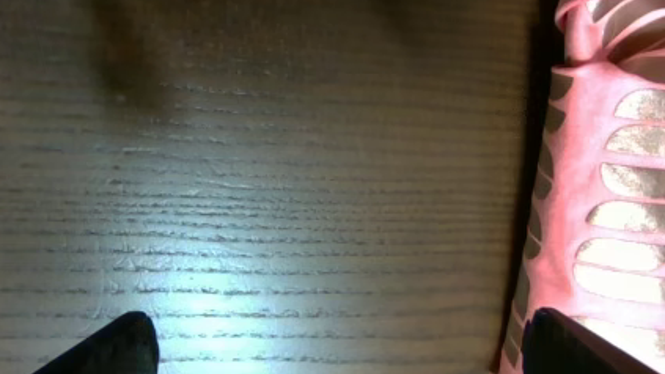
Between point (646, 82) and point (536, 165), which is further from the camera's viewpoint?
point (536, 165)

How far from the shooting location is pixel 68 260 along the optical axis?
0.146 m

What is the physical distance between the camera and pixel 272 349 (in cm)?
17.3

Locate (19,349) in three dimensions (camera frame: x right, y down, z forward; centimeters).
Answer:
(-9.1, 4.7, 15.1)

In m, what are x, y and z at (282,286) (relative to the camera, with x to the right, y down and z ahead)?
(-0.016, 0.032, 0.166)

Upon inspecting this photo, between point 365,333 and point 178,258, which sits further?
point 365,333

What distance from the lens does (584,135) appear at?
160 millimetres

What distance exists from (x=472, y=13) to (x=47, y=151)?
126mm

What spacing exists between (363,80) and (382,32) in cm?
1.5

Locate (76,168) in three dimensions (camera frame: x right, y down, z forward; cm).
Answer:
(-6.9, -0.5, 13.8)

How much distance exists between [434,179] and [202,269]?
0.257 feet

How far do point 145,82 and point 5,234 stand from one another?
0.056 m

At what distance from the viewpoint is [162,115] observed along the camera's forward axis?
139 mm

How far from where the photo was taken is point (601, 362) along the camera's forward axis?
0.235 feet

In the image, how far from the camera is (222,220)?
0.153 meters

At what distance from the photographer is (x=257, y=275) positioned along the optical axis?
16.2cm

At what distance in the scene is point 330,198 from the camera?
16.0 cm

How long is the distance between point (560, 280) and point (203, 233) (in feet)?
0.409

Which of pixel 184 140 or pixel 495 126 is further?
pixel 495 126

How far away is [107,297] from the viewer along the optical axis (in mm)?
153

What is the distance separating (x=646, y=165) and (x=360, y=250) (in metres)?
0.100
